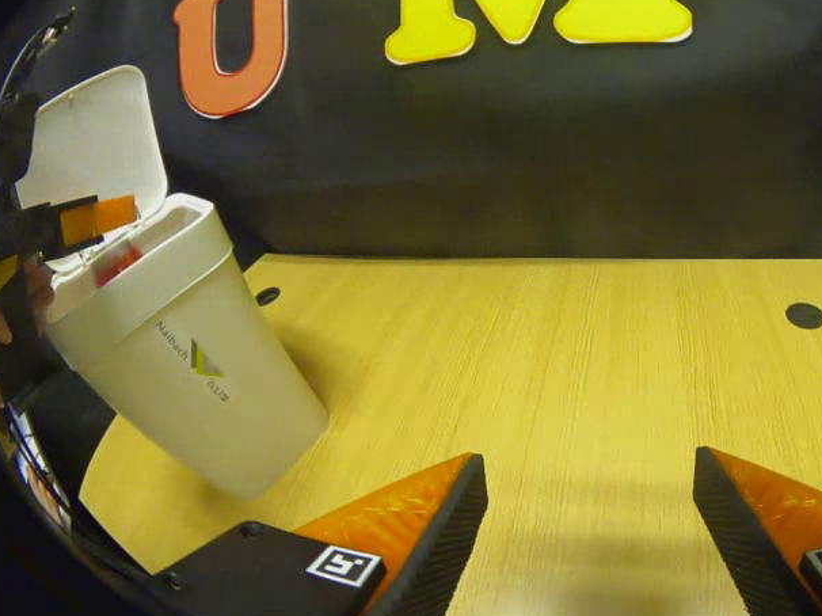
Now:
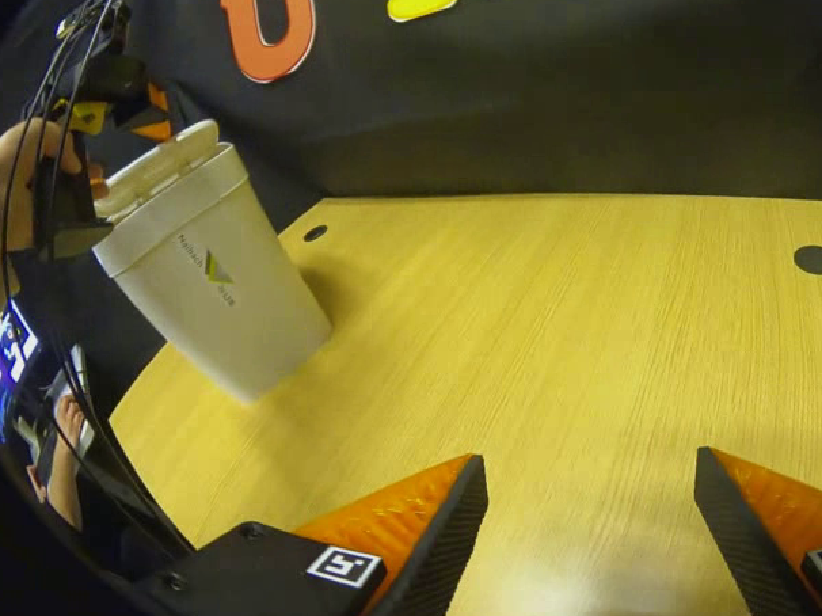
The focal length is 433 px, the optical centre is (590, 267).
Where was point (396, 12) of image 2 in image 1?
[395, 53]
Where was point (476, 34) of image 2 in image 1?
[485, 88]
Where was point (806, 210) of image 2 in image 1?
[784, 269]
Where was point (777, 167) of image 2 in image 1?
[762, 231]
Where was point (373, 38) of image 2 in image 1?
[357, 78]
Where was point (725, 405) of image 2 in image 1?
[772, 453]
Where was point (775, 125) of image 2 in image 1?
[767, 195]
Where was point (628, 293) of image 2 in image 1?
[653, 361]
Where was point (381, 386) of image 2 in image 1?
hidden
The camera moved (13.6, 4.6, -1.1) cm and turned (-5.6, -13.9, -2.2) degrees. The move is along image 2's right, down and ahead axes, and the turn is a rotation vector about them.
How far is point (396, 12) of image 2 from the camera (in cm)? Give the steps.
Match in image 1: (395, 53)
Lens distortion: too large to triangulate
Depth by eye ≈ 44.5 cm
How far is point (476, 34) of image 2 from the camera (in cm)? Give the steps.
Match in image 1: (485, 88)
Lens distortion: too large to triangulate
Depth by eye ≈ 44.9 cm
